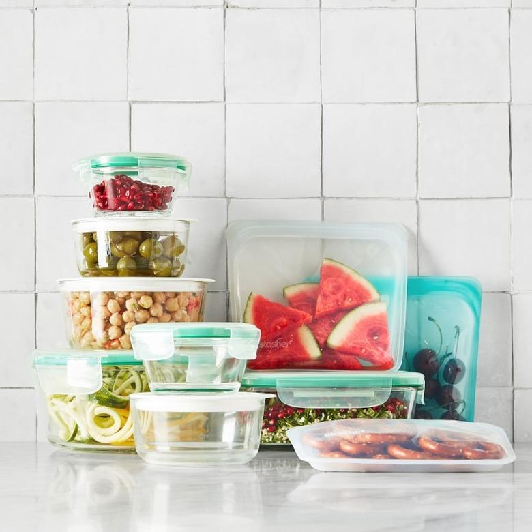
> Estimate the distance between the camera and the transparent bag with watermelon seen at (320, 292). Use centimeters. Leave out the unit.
134
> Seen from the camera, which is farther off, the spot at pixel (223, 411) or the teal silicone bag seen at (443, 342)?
teal silicone bag seen at (443, 342)
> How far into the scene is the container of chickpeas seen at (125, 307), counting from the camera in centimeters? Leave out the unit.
124
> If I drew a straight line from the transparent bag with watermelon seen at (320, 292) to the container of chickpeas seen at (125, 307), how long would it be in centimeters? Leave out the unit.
22
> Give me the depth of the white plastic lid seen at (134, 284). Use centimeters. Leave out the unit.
123
